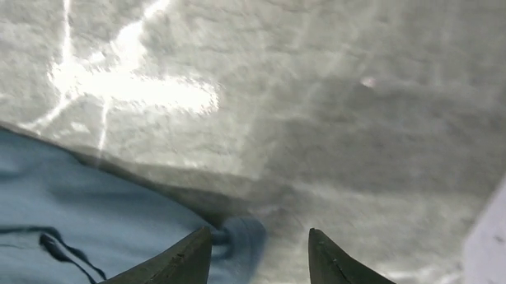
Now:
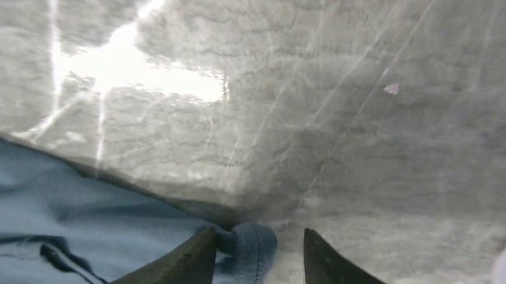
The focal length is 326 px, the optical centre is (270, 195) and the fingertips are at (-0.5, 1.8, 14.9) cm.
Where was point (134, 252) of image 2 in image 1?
[130, 243]
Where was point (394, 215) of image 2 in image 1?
[373, 199]
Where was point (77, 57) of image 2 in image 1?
[86, 52]
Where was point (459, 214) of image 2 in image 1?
[431, 198]
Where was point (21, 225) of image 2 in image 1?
[21, 215]
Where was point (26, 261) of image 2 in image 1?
[25, 250]
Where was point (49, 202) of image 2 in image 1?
[50, 190]
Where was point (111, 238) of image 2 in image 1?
[109, 228]
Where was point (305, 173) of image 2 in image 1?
[292, 160]
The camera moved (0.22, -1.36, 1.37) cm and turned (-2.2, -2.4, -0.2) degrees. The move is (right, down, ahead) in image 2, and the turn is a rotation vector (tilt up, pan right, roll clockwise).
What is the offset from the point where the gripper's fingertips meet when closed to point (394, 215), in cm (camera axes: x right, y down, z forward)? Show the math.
Same point in image 1: (373, 199)
Lens distortion: small
With the camera's turn undone = (373, 199) rotated by (2.2, 2.4, 0.2) degrees = (388, 187)
Disparity in y = 187 - 215 = -28 px
Pixels from centre = 187 - 195 = -8 px
Depth = (focal length * move down - pixels from centre * move ahead) / disparity = (326 * (-1.36) - (-8) * 1.37) / (-28) = (-443.36 - (-10.96)) / (-28) = -432.4 / (-28) = 15.4 cm
Right of the camera = (x - centre x) * depth / focal length = (394 - 270) * 15.4 / 326 = 5.9 cm
Down from the camera = (y - centre y) * depth / focal length = (215 - 195) * 15.4 / 326 = 0.9 cm
Offset = (right, down, depth) - fingertips = (5.9, 0.9, 15.4) - (-0.5, 1.8, 14.9) = (6.4, -0.9, 0.5) cm
Between the fingers? no
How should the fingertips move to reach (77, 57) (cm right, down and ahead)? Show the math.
Same point in image 1: (86, 52)
Lens distortion: small
With the camera's turn undone = (86, 52) rotated by (2.2, 2.4, 0.2) degrees = (101, 40)
Disparity in x = 101 - 77 = 24 px
Pixels from centre = 101 - 270 = -169 px
Depth = (focal length * move right - pixels from centre * move ahead) / disparity = (326 * 0.22 - (-169) * 1.37) / 24 = (71.72 - (-231.53)) / 24 = 303.25 / 24 = 12.6 cm
Right of the camera = (x - centre x) * depth / focal length = (77 - 270) * 12.6 / 326 = -7.5 cm
Down from the camera = (y - centre y) * depth / focal length = (57 - 195) * 12.6 / 326 = -5.3 cm
Offset = (right, down, depth) - fingertips = (-7.5, -5.3, 12.6) - (-0.5, 1.8, 14.9) = (-7.0, -7.1, -2.3) cm
Between the fingers? no
